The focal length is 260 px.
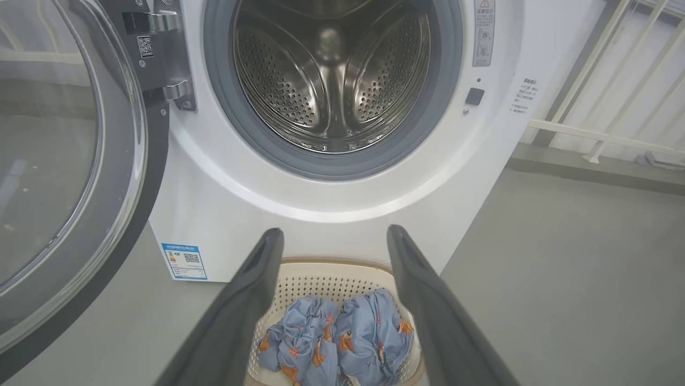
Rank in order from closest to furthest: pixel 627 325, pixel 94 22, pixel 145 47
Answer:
1. pixel 94 22
2. pixel 145 47
3. pixel 627 325

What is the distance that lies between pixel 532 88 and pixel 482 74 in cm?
7.8

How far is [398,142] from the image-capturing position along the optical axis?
41.2 cm

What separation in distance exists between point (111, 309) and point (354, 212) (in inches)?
20.01

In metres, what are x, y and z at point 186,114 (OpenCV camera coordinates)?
(-0.211, -0.099, 0.357)

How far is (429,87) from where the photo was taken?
372 mm

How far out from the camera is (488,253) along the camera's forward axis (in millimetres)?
794

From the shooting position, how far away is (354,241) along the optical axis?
1.673 feet

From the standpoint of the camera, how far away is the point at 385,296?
1.596 feet

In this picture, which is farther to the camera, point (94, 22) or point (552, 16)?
point (552, 16)

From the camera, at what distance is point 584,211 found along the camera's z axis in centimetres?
109.6

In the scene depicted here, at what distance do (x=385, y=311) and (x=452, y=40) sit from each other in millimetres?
417

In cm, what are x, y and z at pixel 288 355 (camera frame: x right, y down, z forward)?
(-8.2, 26.6, 41.4)

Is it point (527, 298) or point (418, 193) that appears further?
point (527, 298)

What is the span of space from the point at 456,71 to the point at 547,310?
664 mm

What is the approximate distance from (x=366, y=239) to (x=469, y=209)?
0.197 m

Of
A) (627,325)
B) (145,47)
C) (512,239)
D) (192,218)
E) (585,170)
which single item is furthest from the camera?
(585,170)

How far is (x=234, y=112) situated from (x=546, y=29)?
420 millimetres

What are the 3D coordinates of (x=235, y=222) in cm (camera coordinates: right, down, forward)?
(-18.4, 6.2, 46.1)

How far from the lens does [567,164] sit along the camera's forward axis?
1.343 metres

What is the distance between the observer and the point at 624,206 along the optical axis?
119.8 cm

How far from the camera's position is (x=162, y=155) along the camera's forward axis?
12.62 inches

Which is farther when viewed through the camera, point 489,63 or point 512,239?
point 512,239
